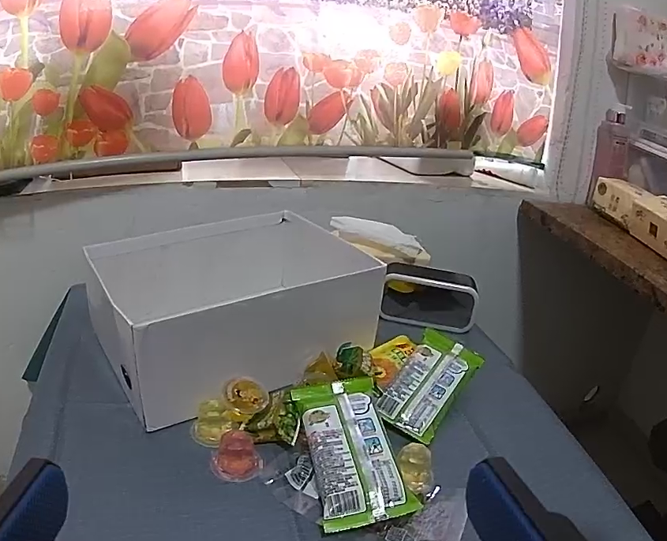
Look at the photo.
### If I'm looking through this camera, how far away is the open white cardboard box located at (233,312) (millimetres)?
429 mm

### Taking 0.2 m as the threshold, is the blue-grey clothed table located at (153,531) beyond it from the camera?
yep

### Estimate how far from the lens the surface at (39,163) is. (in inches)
24.5 in

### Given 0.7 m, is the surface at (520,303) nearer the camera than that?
nope

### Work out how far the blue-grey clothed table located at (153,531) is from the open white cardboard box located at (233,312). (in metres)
0.204 m

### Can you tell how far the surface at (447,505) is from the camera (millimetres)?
372 mm

